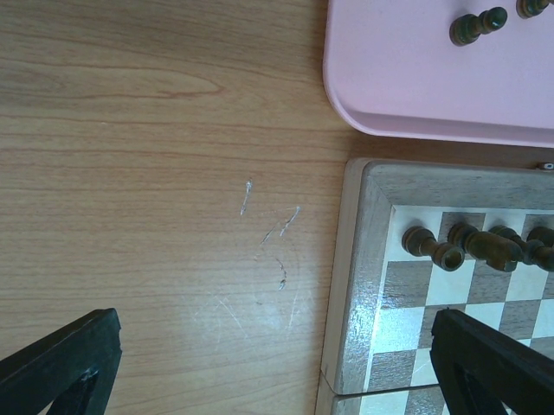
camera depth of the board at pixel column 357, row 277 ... 19 cm
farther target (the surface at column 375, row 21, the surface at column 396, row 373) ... the surface at column 396, row 373
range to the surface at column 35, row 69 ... 15 cm
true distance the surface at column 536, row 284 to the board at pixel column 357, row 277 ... 13 cm
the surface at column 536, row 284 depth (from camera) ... 22 cm
